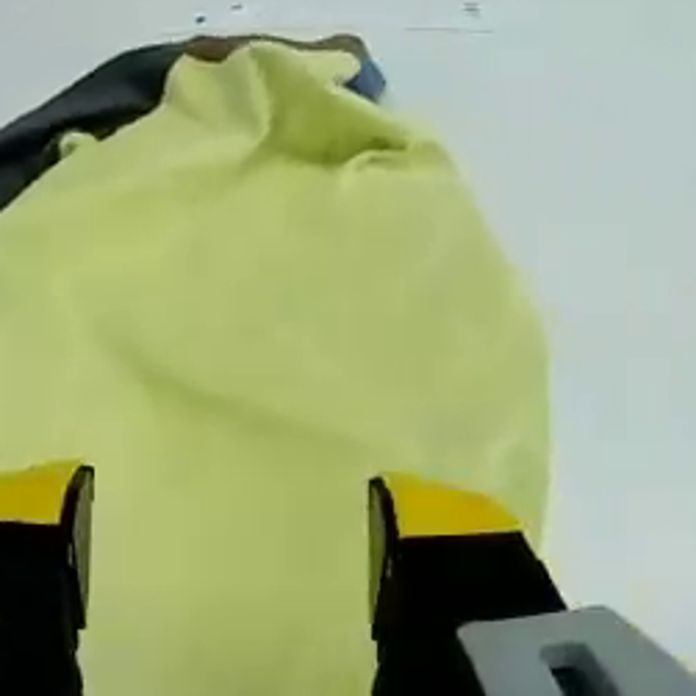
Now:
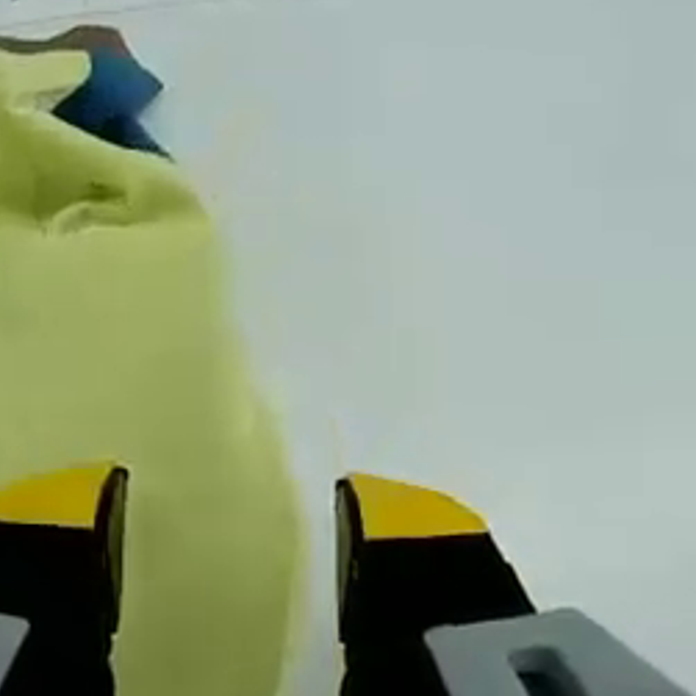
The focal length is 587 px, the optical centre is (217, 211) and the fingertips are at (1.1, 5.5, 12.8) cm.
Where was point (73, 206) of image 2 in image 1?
[362, 154]
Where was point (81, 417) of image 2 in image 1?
[377, 327]
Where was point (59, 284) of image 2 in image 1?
[354, 209]
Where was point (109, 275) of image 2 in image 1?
[400, 206]
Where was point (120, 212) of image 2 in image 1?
[402, 160]
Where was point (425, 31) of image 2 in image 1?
[569, 62]
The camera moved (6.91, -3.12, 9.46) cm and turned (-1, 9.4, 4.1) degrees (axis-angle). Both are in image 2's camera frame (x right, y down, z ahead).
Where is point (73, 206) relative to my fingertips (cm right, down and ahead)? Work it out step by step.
In image 1: (362, 154)
Lens distortion: small
Without the rotation = (362, 154) rotated by (1, -9.4, -4.1) degrees = (259, 139)
Disparity in x = 259 - 73 = 186 px
Pixels from centre = 259 - 217 = 42 px
Depth = (focal length * move right - pixels from centre * move ahead) / disparity = (587 * 6.91 - 42 * 9.46) / 186 = (4056.17 - 397.32) / 186 = 3658.85 / 186 = 19.7 cm
Right of the camera: about -5.0 cm
Down from the camera: about -0.2 cm
Offset = (right, down, depth) - fingertips = (-5.0, -0.2, 19.7) - (1.1, 5.5, 12.8) = (-6.1, -5.7, 6.9) cm
Between the fingers? no
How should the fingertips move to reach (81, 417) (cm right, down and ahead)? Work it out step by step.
In image 1: (377, 327)
Lens distortion: too large to triangulate
Depth by eye: about 15.2 cm
Right of the camera: about -3.8 cm
Down from the camera: about 5.7 cm
Offset = (right, down, depth) - fingertips = (-3.8, 5.7, 15.2) - (1.1, 5.5, 12.8) = (-4.9, 0.2, 2.4) cm
Between the fingers? no
